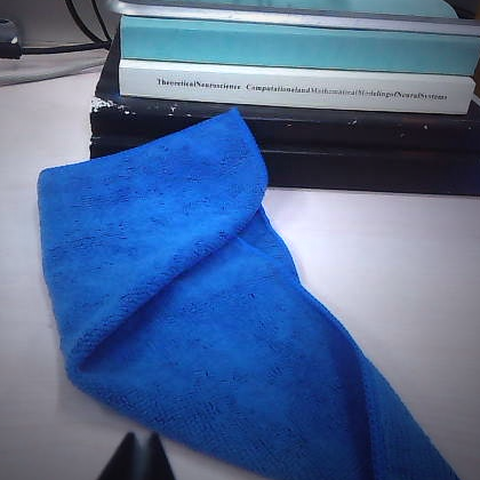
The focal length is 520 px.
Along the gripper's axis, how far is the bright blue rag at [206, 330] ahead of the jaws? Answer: 5.3 inches
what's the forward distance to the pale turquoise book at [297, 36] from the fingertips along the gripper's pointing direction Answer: 12.8 inches
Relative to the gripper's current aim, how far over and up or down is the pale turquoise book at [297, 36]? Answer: 3.1 inches to the right; 0.4 inches up
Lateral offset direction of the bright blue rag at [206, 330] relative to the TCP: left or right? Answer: Right
